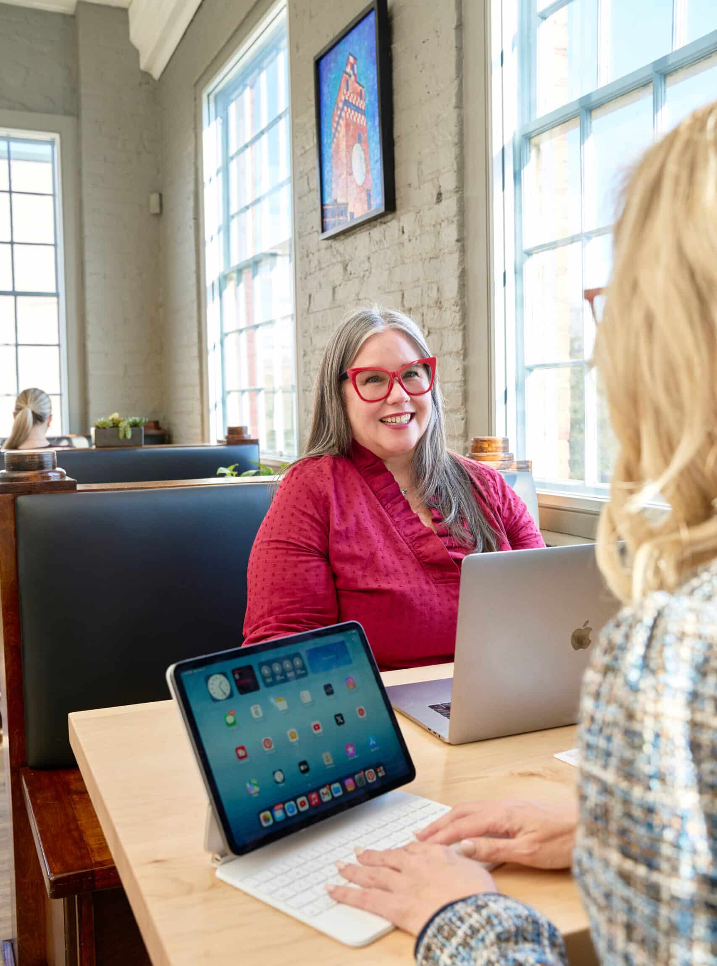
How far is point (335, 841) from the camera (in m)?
0.79
